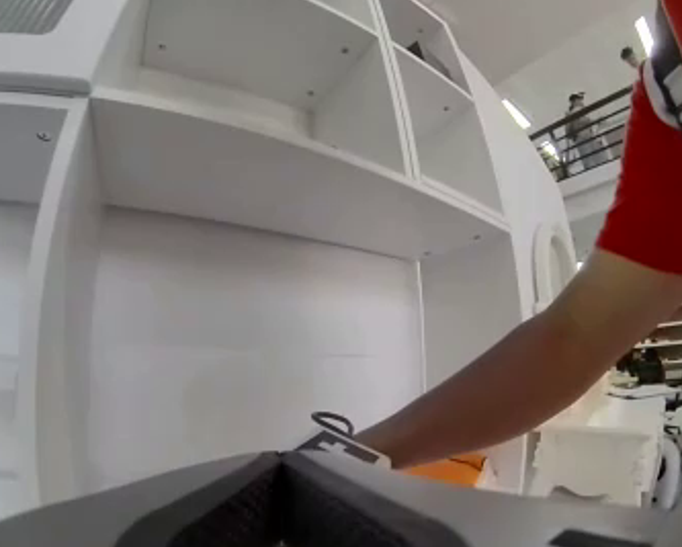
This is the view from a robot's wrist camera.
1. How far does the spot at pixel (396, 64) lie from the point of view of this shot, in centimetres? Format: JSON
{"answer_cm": 50}
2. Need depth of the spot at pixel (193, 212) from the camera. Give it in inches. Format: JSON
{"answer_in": 17}
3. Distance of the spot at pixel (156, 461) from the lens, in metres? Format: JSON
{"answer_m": 0.34}
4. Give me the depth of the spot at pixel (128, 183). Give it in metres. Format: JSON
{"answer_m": 0.33}
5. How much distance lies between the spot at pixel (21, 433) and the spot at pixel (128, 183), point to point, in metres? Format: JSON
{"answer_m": 0.32}
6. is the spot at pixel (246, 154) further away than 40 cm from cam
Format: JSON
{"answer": false}
